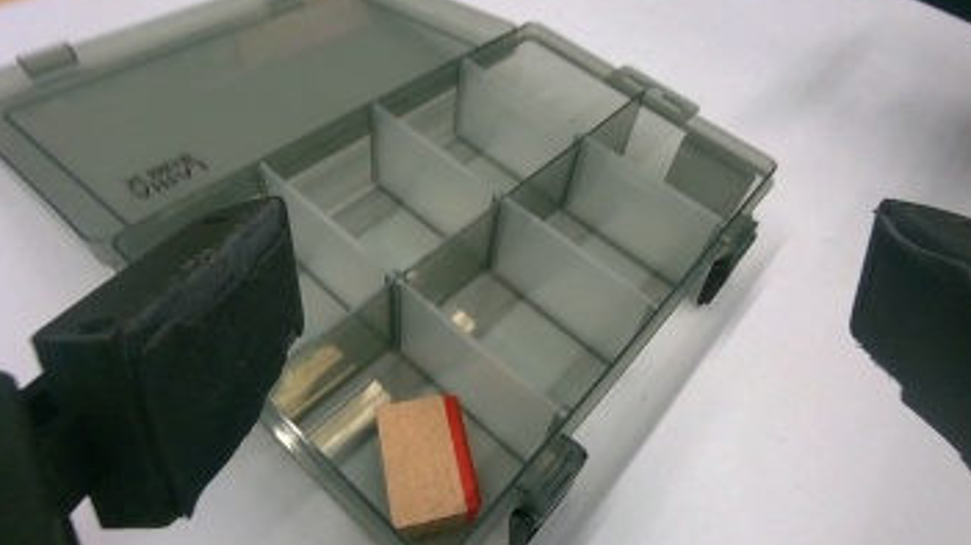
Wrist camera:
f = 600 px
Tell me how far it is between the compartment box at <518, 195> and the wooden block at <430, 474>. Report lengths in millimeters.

Around 97 mm.

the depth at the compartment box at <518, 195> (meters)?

Around 0.21 m.

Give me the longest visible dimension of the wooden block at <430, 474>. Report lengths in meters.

Around 0.04 m.

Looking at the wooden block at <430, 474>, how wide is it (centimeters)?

Around 2 cm.

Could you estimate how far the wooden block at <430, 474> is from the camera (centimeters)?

Around 17 cm.

